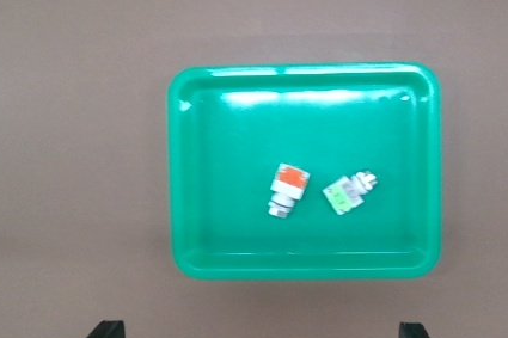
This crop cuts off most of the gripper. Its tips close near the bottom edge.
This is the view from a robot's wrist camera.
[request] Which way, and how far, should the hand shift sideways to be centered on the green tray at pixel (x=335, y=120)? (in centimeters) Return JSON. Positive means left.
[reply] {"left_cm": -6}
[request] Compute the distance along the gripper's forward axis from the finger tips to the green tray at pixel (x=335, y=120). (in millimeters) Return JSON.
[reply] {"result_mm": 434}
